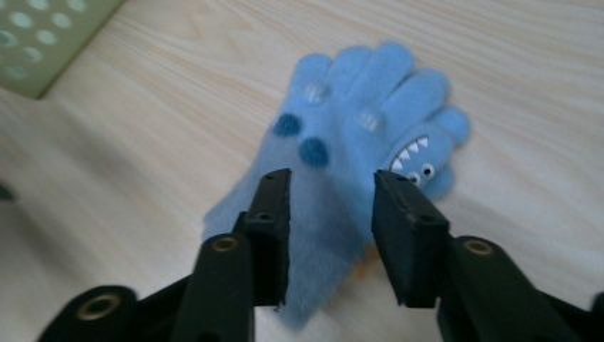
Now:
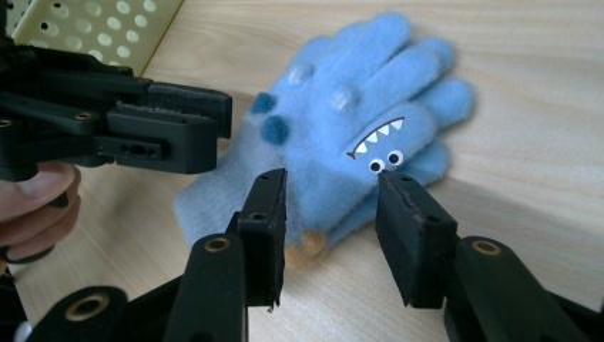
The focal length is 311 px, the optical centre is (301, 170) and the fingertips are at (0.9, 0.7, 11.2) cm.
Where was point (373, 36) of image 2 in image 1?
[385, 62]
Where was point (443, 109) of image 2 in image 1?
[452, 130]
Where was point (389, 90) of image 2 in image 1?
[408, 112]
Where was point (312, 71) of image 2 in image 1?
[330, 91]
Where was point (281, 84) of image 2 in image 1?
[301, 103]
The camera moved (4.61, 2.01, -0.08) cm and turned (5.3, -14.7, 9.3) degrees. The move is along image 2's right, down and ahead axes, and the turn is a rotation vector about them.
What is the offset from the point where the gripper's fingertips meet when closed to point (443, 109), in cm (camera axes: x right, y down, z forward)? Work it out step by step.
Match in image 1: (452, 130)
Lens distortion: small
Without the rotation = (452, 130) rotated by (-5.3, 14.7, -9.3) degrees = (556, 120)
Parallax in x = 556 − 443 = 113 px
Pixels from centre = 556 − 301 = 255 px
Depth = (focal length × move right − pixels from centre × move ahead) ÷ parallax = (311 × 4.61 − 255 × (-0.08)) ÷ 113 = (1433.71 − (-20.4)) ÷ 113 = 1454.11 ÷ 113 = 12.9 cm
Right of the camera = (x − centre x) × depth ÷ focal length = (443 − 301) × 12.9 ÷ 311 = 5.9 cm
Down from the camera = (y − centre y) × depth ÷ focal length = (109 − 170) × 12.9 ÷ 311 = -2.5 cm
From the fingertips = (right, down, depth) − fingertips = (5.9, -2.5, 12.9) − (0.9, 0.7, 11.2) = (5.0, -3.2, 1.7) cm
Between the fingers? no
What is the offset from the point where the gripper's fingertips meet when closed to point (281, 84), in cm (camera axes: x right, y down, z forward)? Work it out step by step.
Match in image 1: (301, 103)
Lens distortion: small
Without the rotation = (301, 103) rotated by (-5.3, 14.7, -9.3) degrees = (373, 125)
Parallax in x = 373 − 281 = 92 px
Pixels from centre = 373 − 301 = 72 px
Depth = (focal length × move right − pixels from centre × move ahead) ÷ parallax = (311 × 4.61 − 72 × (-0.08)) ÷ 92 = (1433.71 − (-5.76)) ÷ 92 = 1439.47 ÷ 92 = 15.6 cm
Right of the camera = (x − centre x) × depth ÷ focal length = (281 − 301) × 15.6 ÷ 311 = -1.0 cm
Down from the camera = (y − centre y) × depth ÷ focal length = (84 − 170) × 15.6 ÷ 311 = -4.3 cm
From the fingertips = (right, down, depth) − fingertips = (-1.0, -4.3, 15.6) − (0.9, 0.7, 11.2) = (-1.9, -5.0, 4.4) cm
Between the fingers? no
